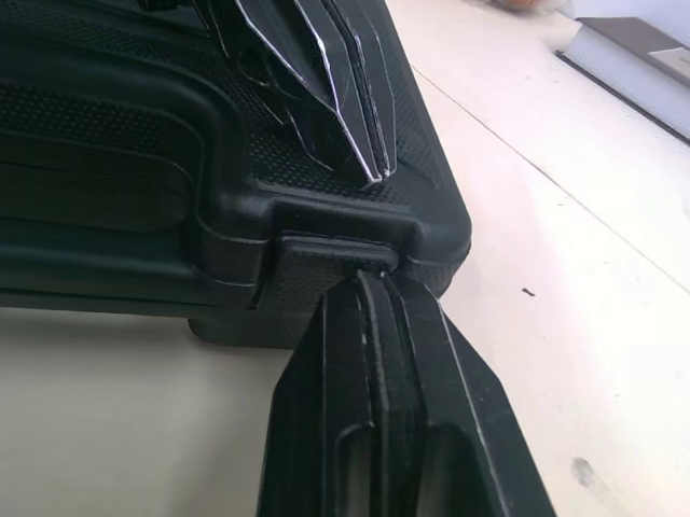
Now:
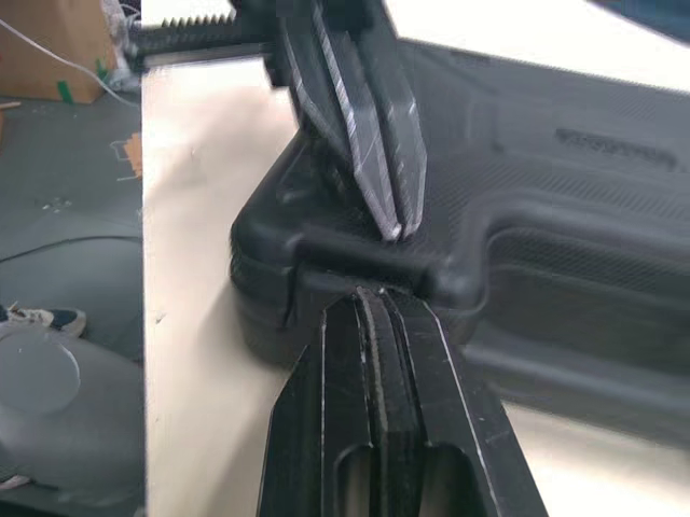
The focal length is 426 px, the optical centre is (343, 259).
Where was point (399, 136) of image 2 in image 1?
moved
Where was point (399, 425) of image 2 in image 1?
on the gripper
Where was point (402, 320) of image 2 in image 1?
on the gripper
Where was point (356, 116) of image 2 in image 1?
moved
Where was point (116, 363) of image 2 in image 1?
out of view
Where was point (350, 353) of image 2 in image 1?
on the gripper
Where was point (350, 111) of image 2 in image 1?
moved
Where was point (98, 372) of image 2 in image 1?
out of view
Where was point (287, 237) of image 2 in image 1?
moved
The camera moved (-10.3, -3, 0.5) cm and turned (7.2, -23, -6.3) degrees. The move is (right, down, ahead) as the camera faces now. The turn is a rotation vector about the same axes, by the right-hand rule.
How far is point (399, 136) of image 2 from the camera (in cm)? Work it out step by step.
Match in image 1: it moved, so can't triangulate
Estimated depth ≈ 10.7 cm
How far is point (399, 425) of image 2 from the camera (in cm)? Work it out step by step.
Match in image 1: it moves with the camera, so can't triangulate
Estimated depth ≈ 5.6 cm
